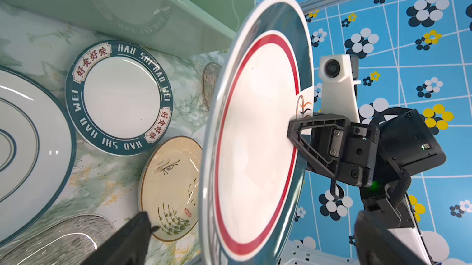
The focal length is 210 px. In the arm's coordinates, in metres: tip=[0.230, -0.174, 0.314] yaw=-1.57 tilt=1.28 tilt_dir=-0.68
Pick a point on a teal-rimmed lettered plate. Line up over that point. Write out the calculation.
Teal-rimmed lettered plate: pixel (119, 91)
Going straight down, the gripper lands at: (218, 220)
Offset right in the picture ≈ 0.100 m (as if seen from straight overhead; perspective puts the point's pixel left of the landing spot)
Offset up in the picture ≈ 0.158 m
Picture right, in the arm's axes = (cos(yaw), sin(yaw)) = (cos(-1.57), sin(-1.57)) = (0.001, -1.000)
Picture up, in the arm's axes = (-sin(yaw), cos(yaw)) = (1.000, 0.001)
Move = offset right · picture right + offset up · picture up = 0.100 · (0.001, -1.000) + 0.158 · (1.000, 0.001) = (0.158, -0.100) m
Target = tip + move = (0.230, -0.174) + (0.158, -0.100) = (0.388, -0.274) m
Distance to move = √(0.158² + (-0.100)²) = 0.187 m
Lined up to begin with (within 0.02 m)? 0.187 ≥ 0.02, so no
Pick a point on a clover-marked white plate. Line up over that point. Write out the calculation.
Clover-marked white plate: pixel (7, 133)
Going straight down, the gripper lands at: (218, 220)
Offset right in the picture ≈ -0.004 m
Offset up in the picture ≈ 0.069 m
Picture right, in the arm's axes = (cos(yaw), sin(yaw)) = (cos(-1.57), sin(-1.57)) = (0.001, -1.000)
Picture up, in the arm's axes = (-sin(yaw), cos(yaw)) = (1.000, 0.001)
Move = offset right · picture right + offset up · picture up = -0.004 · (0.001, -1.000) + 0.069 · (1.000, 0.001) = (0.069, 0.004) m
Target = tip + move = (0.230, -0.174) + (0.069, 0.004) = (0.299, -0.170) m
Distance to move = √(0.069² + 0.004²) = 0.069 m
Lined up to begin with (within 0.02 m)? 0.069 ≥ 0.02, so no
